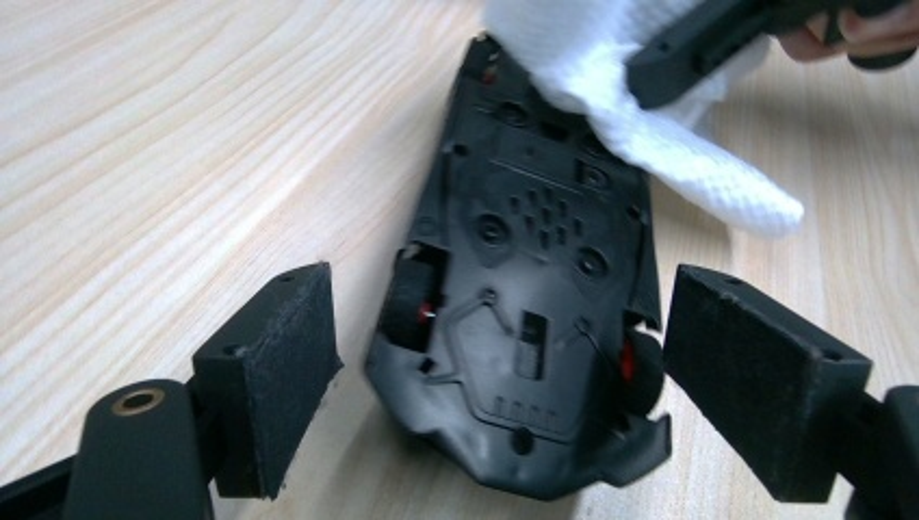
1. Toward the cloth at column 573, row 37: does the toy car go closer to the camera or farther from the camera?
farther
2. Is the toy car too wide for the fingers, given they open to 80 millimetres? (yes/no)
No
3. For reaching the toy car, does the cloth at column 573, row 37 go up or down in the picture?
down
